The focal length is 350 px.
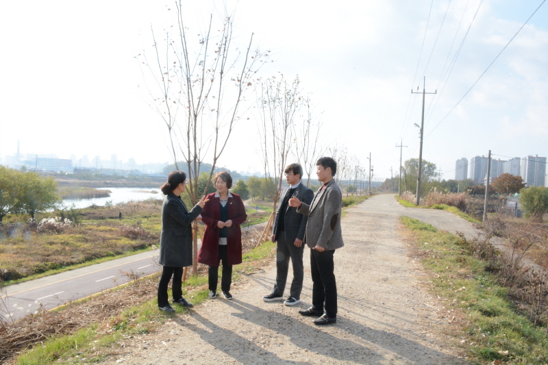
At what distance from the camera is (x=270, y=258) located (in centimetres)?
836

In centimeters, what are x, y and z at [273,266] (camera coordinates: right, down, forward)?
(-1, 179, 758)

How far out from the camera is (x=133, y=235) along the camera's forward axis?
45.8 metres

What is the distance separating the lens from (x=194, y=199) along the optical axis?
7066 mm

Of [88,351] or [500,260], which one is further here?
[500,260]

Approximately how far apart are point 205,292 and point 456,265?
5.37 m

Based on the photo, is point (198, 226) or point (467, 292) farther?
point (198, 226)

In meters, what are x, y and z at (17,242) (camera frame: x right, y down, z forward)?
(-25.99, 6.11, 35.88)

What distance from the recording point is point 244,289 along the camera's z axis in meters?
5.54

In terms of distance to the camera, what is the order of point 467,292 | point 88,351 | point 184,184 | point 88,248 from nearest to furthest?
point 88,351 → point 184,184 → point 467,292 → point 88,248

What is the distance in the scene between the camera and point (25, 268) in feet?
93.4

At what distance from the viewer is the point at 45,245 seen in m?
35.3

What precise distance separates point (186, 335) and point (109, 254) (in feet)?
124

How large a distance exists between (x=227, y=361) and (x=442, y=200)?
31.7 meters

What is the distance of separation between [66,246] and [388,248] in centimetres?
3633

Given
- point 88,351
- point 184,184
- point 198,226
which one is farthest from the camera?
point 198,226

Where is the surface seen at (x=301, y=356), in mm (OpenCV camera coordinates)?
(255, 1600, 3256)

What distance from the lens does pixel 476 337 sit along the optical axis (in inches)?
147

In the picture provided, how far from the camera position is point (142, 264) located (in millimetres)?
32750

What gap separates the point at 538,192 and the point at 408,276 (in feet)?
157

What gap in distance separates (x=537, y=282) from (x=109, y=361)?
7.18 meters

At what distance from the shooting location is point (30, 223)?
141 feet

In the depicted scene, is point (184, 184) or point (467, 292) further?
point (467, 292)
